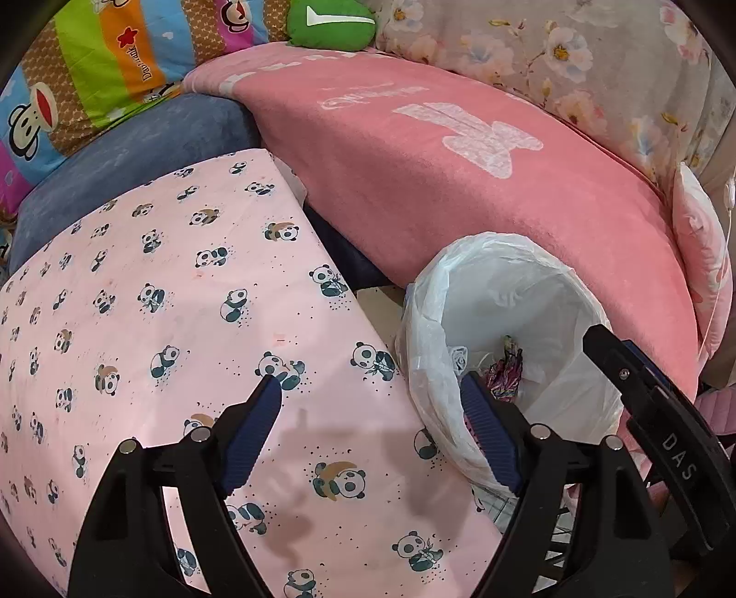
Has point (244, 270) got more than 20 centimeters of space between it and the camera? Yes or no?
Yes.
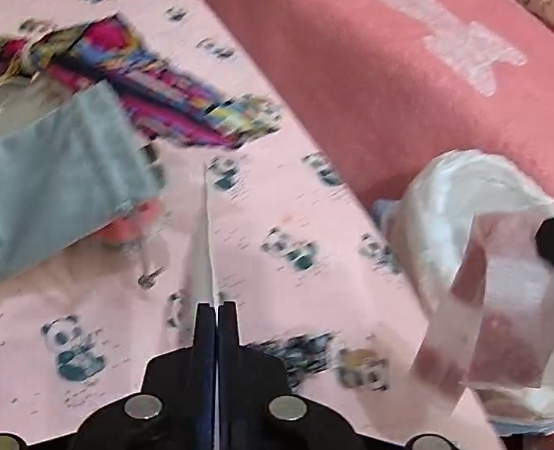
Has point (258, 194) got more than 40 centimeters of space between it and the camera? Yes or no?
No.
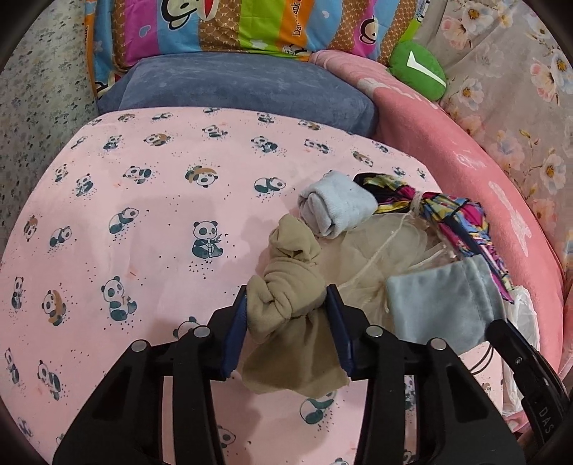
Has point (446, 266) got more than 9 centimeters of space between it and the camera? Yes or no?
Yes.
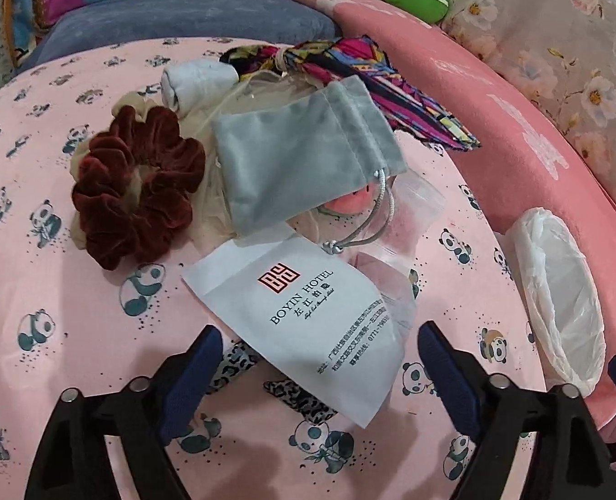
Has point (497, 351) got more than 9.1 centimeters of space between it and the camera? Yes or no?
Yes.
